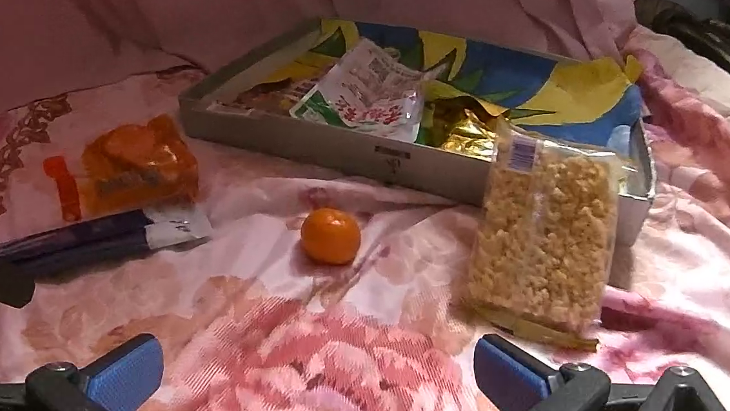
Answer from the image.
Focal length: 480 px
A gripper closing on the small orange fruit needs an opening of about 3.3 centimetres.
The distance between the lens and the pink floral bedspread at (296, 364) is 22.2 centimetres.
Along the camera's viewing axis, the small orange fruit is 26.1 centimetres out.
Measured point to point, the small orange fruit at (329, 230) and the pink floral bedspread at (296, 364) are 7.5 centimetres apart.
